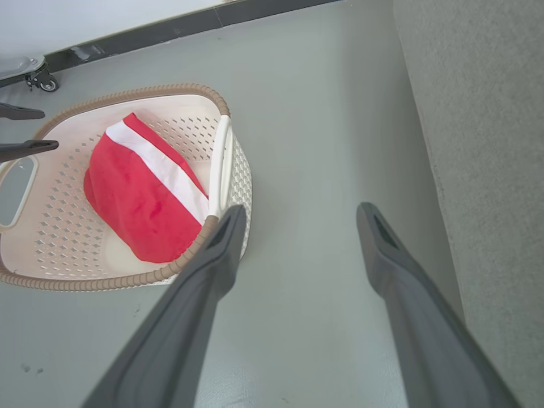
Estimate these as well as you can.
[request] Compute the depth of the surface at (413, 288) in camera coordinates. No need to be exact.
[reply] ~3 inches.
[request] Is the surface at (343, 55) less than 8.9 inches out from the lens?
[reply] Nope.
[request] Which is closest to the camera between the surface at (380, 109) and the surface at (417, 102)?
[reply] The surface at (417, 102).
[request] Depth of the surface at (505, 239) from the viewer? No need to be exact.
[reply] ~6 inches.
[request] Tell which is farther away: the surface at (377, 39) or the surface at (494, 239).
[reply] The surface at (377, 39).
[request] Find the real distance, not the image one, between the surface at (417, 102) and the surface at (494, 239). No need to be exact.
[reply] ~7 inches.
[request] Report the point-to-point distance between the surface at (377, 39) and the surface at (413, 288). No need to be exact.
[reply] ~22 inches.
